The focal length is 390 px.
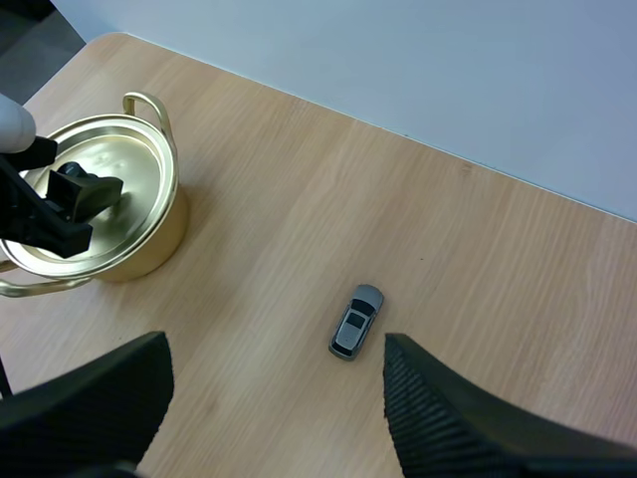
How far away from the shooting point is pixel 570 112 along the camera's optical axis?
0.286m

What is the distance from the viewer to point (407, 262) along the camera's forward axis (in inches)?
14.17

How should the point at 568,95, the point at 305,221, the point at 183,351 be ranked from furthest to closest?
1. the point at 305,221
2. the point at 183,351
3. the point at 568,95

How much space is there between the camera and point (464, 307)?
1.103 feet

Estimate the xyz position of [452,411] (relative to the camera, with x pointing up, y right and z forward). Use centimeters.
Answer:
(-3.1, 2.4, 7.1)

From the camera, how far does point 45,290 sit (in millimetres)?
321

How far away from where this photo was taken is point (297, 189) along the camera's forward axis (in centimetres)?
40.8

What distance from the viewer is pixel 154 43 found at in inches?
21.07

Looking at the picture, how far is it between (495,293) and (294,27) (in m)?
0.308

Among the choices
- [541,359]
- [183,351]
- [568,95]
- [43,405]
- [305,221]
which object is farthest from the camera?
[305,221]

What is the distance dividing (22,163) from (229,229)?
18.1 centimetres

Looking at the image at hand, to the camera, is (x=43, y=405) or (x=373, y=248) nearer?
(x=43, y=405)

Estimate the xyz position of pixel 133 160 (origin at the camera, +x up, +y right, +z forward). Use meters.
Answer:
(0.077, -0.174, 0.357)

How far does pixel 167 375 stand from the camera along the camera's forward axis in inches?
4.42

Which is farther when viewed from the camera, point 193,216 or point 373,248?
point 193,216

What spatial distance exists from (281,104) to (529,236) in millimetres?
307

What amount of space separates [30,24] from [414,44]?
89.41 inches

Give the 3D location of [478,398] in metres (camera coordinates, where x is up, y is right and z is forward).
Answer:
(-0.031, 0.031, 0.076)

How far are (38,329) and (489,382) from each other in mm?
425

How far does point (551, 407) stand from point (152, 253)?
364 millimetres

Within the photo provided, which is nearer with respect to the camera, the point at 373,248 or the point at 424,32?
the point at 424,32

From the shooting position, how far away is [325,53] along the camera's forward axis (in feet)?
1.222

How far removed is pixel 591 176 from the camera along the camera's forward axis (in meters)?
0.329
